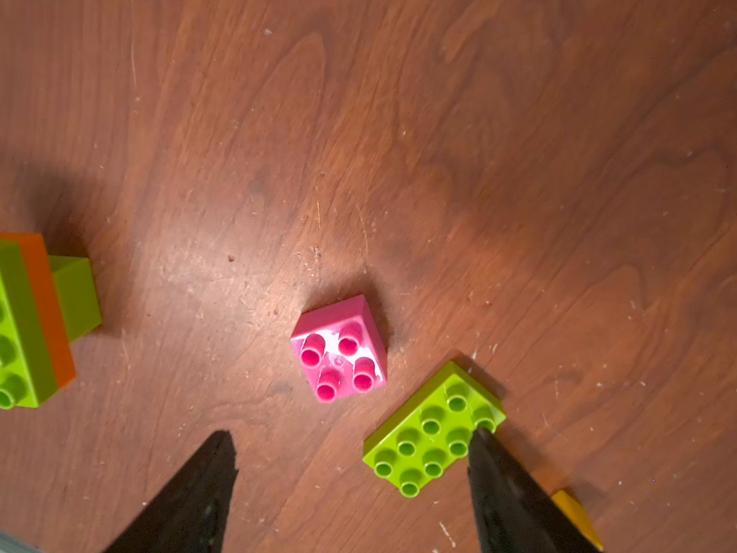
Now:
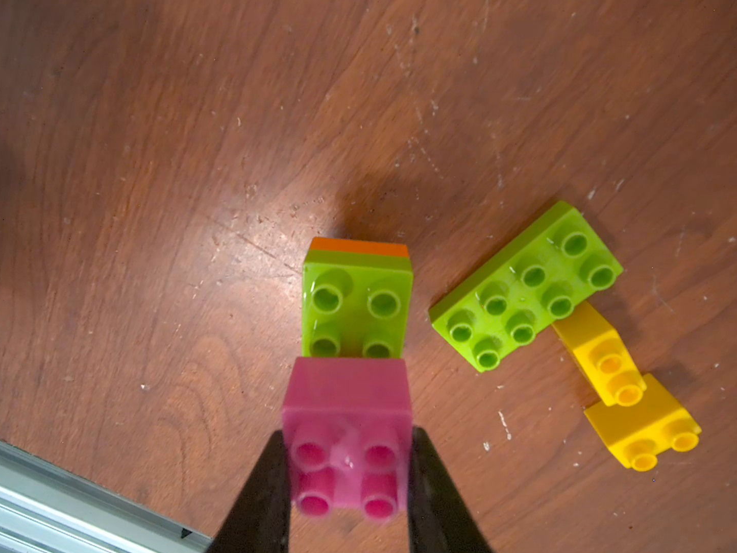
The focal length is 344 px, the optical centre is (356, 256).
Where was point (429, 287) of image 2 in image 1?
[361, 424]
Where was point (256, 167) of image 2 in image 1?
[217, 345]
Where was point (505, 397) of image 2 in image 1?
[442, 510]
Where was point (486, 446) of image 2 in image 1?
[435, 552]
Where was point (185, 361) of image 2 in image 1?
hidden
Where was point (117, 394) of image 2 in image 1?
[124, 510]
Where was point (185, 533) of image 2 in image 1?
out of view
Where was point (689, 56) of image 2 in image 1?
[523, 262]
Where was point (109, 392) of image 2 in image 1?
[118, 509]
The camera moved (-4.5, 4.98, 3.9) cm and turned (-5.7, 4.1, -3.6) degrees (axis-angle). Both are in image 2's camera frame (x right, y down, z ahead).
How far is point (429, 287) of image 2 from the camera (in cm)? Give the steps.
In image 1: (361, 424)
Lens distortion: small, but non-square pixels can throw off triangulation
Estimated depth ≈ 14.1 cm
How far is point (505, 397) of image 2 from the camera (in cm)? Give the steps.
In image 1: (442, 510)
Lens distortion: small, but non-square pixels can throw off triangulation
Estimated depth ≈ 16.0 cm
